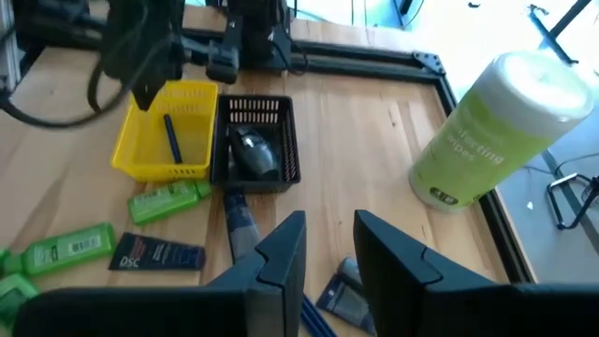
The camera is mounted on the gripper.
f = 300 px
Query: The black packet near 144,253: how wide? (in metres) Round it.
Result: 0.04
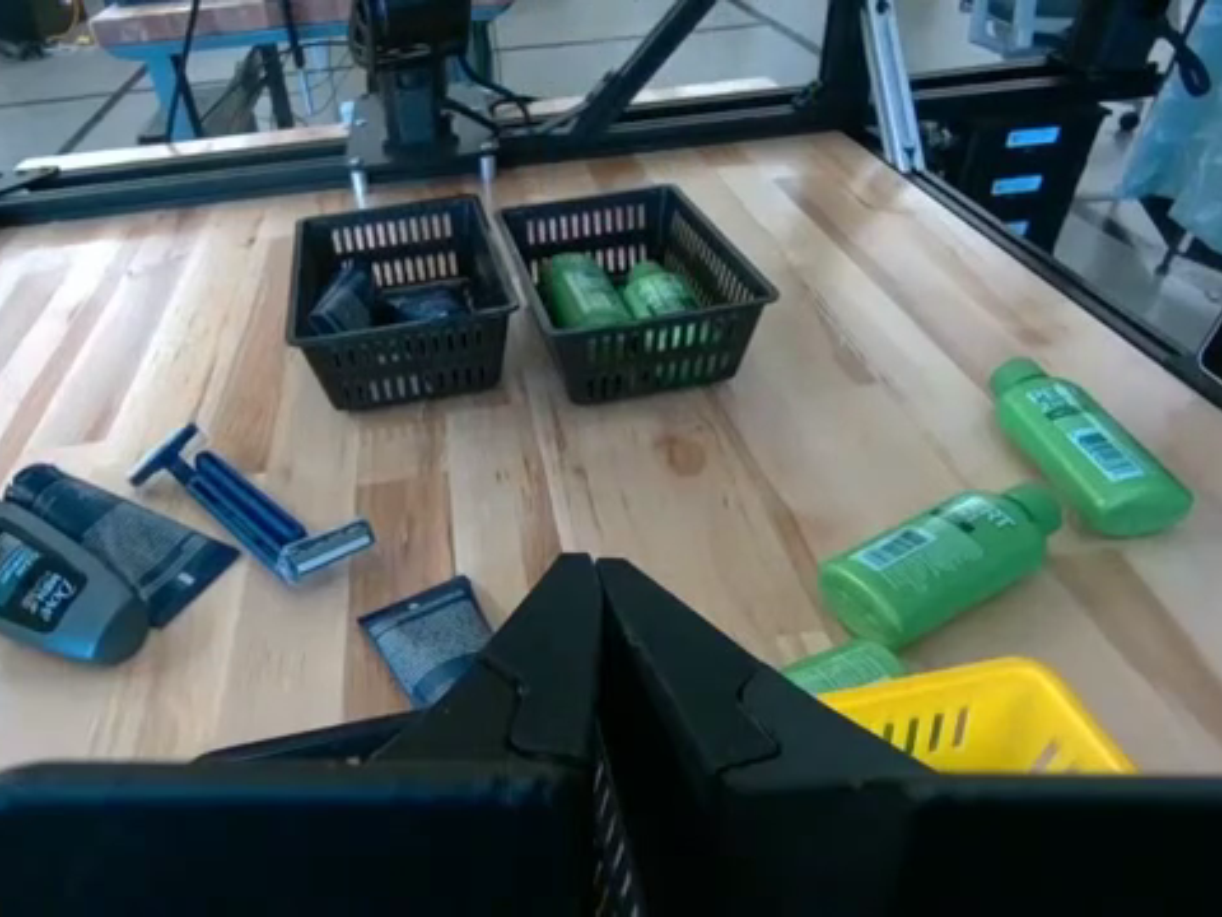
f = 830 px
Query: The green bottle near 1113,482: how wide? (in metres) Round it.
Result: 0.04
